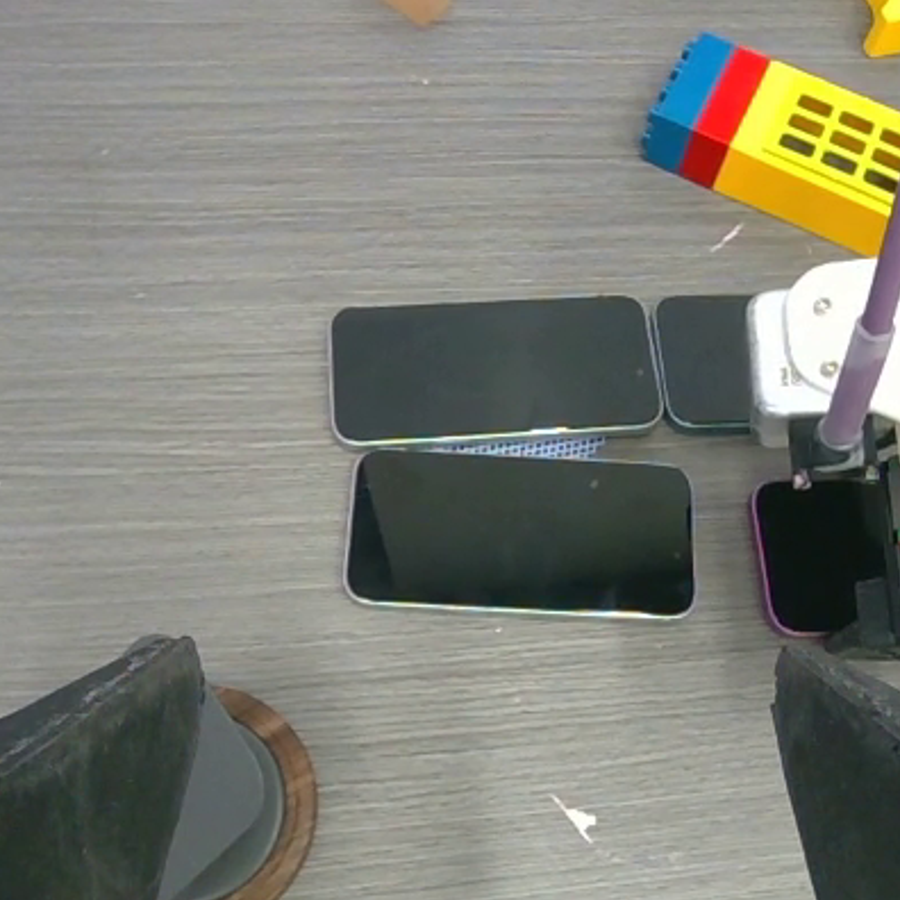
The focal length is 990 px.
### Which horizontal direction in the image must a gripper holding the yellow brick at (819, 144) go to deliver it to the phone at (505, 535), left or right?
[A] left
[B] right
A

### A curtain drawn across the picture starting from the right side would cover which first, the yellow brick at (819, 144) or the phone?
[A] the phone
[B] the yellow brick
B

